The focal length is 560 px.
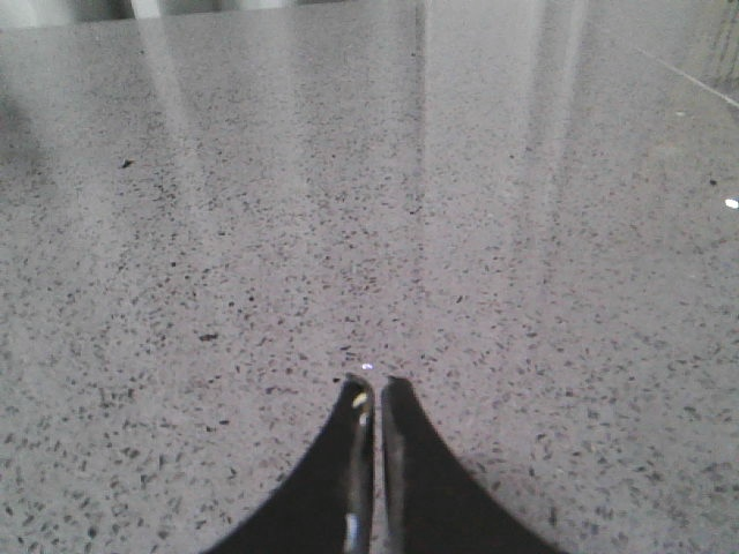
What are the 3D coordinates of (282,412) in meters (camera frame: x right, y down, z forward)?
(-0.026, 0.043, 0.163)

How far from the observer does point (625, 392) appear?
166 millimetres

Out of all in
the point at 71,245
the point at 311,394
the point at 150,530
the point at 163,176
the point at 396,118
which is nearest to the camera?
the point at 150,530

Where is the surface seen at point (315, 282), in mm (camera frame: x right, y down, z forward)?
(-22, 6, 211)

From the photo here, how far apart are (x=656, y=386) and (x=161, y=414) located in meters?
0.145

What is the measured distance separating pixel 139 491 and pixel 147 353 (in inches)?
1.99

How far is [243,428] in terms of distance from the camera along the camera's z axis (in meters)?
0.159

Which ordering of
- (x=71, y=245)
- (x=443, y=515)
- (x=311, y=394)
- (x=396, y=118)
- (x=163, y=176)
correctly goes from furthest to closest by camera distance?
(x=396, y=118) > (x=163, y=176) > (x=71, y=245) > (x=311, y=394) > (x=443, y=515)

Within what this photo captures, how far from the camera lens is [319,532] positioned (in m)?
0.065

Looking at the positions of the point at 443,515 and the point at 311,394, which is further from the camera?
the point at 311,394

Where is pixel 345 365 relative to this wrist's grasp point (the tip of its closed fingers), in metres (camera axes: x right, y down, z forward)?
(-0.010, 0.000, 0.060)

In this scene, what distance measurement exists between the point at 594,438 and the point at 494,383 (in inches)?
1.19

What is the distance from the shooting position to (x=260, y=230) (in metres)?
0.242

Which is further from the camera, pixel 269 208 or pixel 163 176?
pixel 163 176

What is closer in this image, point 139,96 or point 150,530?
point 150,530

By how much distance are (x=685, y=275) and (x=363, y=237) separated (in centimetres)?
12.2

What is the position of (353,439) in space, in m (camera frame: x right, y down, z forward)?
(-0.003, 0.027, 0.088)

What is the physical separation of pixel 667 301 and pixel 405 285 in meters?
0.091

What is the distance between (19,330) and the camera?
7.66 inches

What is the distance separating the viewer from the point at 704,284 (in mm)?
204

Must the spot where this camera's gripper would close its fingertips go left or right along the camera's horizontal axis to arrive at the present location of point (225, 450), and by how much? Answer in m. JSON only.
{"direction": "left", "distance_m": 0.041}

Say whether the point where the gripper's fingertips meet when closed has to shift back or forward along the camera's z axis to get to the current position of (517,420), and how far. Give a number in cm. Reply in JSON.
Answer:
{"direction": "forward", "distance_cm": 4.2}

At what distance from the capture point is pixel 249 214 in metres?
0.252

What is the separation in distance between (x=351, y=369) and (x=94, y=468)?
74 millimetres

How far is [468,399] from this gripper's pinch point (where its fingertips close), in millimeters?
56

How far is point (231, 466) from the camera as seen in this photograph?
0.150 meters

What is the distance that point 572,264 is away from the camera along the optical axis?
8.50 inches
